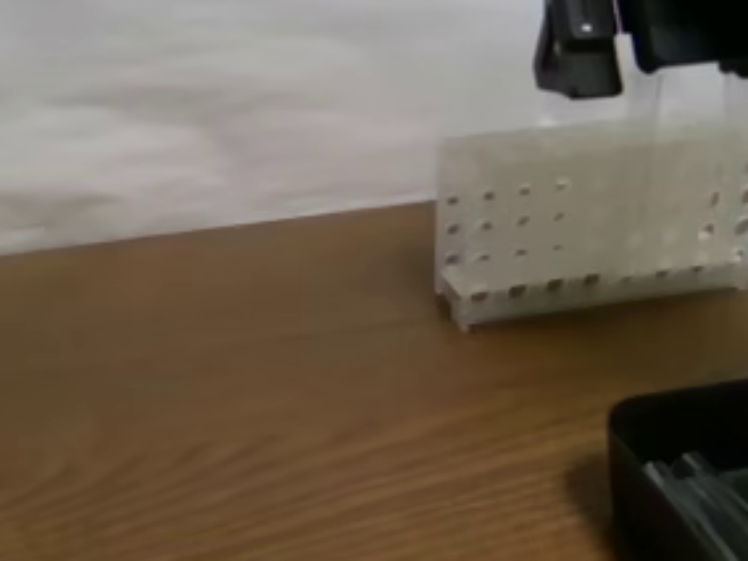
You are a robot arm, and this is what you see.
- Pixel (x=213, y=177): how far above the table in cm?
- Roughly 3.8 cm
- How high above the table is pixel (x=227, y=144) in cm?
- Roughly 6.1 cm
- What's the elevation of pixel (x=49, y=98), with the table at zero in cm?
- Roughly 10.8 cm
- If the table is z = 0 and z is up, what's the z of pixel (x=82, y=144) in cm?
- Roughly 7.4 cm
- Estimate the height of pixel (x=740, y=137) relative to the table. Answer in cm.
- Roughly 9.2 cm
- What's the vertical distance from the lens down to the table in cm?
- Roughly 25.1 cm
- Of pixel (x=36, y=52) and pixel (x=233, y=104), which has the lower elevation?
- Pixel (x=233, y=104)
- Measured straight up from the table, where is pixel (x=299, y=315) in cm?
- Roughly 0.0 cm
